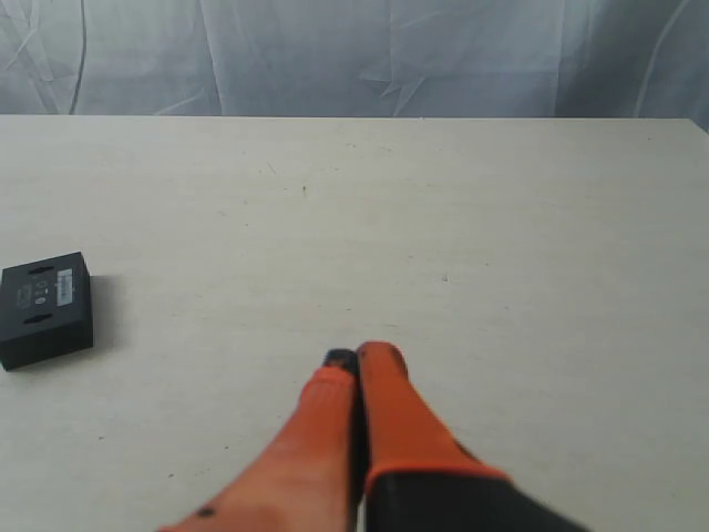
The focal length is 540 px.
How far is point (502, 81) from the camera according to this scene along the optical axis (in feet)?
2.403

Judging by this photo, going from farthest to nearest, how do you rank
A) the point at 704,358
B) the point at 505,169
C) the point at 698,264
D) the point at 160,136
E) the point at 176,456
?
the point at 160,136 > the point at 505,169 > the point at 698,264 > the point at 704,358 > the point at 176,456

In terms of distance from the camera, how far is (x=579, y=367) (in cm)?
34.2

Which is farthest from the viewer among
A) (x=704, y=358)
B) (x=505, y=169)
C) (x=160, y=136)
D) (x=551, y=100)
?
(x=551, y=100)

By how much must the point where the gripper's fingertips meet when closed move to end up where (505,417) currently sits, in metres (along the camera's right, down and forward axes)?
(0.086, 0.066, 0.194)

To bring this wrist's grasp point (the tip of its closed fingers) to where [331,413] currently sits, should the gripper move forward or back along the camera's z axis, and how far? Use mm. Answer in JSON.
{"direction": "back", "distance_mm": 32}

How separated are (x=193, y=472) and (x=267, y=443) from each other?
41 millimetres

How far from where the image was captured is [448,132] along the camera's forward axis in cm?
62.5

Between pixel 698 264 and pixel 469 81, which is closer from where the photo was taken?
pixel 698 264

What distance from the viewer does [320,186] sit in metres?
0.533

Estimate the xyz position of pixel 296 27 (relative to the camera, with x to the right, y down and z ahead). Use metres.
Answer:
(-0.076, -0.287, 0.728)

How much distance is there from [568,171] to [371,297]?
270mm

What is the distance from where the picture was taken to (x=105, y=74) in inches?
31.78

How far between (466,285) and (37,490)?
0.963ft

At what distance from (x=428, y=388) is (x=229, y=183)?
30.7 cm

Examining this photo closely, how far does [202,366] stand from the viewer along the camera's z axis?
352 millimetres

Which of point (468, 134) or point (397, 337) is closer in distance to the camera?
point (397, 337)

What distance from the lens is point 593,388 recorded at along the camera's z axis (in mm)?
329

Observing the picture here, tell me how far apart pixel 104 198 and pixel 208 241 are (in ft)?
0.450

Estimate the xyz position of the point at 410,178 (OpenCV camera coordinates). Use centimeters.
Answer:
(5.6, -6.4, 54.0)

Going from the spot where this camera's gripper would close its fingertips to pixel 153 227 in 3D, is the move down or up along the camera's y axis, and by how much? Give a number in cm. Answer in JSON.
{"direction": "up", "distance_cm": 4.7}

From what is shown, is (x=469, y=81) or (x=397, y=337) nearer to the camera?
(x=397, y=337)

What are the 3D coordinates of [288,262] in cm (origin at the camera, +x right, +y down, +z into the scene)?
(-5.2, 1.5, 43.7)

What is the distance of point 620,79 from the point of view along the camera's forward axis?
709 mm

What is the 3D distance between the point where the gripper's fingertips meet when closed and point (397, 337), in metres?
0.250

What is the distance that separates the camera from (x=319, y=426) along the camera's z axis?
0.084m

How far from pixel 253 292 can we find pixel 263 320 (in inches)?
1.30
